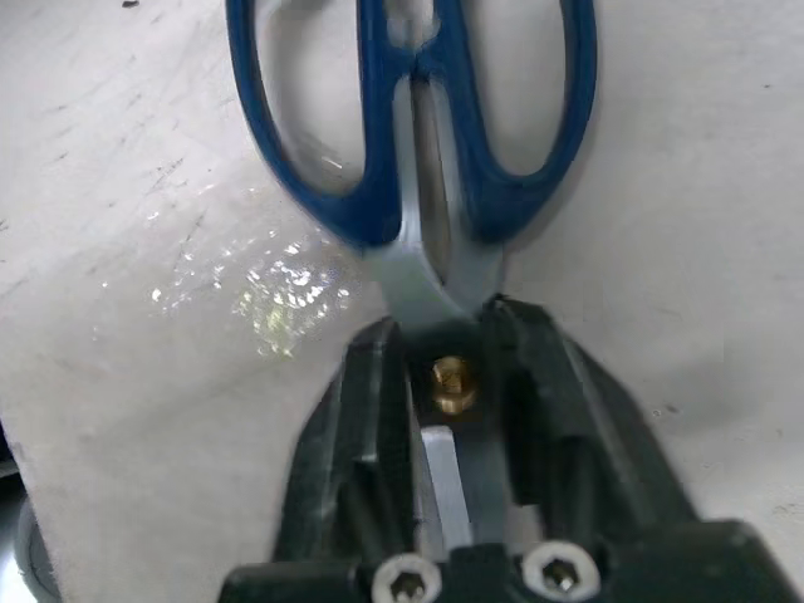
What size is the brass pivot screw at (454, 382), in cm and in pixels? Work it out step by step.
Actual size ≈ 1.1 cm
Edges: (453, 356), (456, 414)
Size in the image = √((456 − 453)² + (414 − 356)²) = 58 px
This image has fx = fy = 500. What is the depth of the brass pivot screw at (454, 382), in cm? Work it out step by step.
Depth = focal length × actual size ÷ size in the image = 500 × 1.1 ÷ 58 = 9.5 cm
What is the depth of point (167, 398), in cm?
10.8
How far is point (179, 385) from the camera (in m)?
0.108
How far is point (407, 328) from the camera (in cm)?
9.4
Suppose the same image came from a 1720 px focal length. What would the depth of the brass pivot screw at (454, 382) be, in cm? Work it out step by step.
Depth = focal length × actual size ÷ size in the image = 1720 × 1.1 ÷ 58 = 32.6 cm
